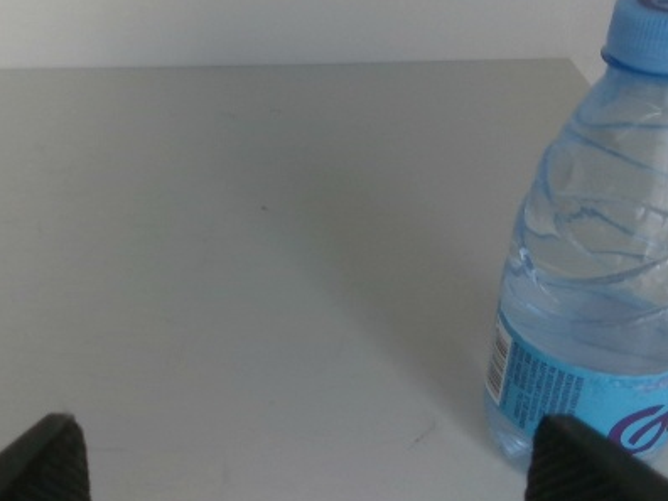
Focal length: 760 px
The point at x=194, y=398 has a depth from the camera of 311 millimetres.
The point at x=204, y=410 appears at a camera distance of 306 millimetres.
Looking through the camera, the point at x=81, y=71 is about 596 millimetres away.
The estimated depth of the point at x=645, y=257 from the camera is 222 millimetres.
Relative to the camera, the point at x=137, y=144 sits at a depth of 498 millimetres.
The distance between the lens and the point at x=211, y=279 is 378 millimetres.
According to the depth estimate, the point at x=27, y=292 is 363 millimetres from the camera.
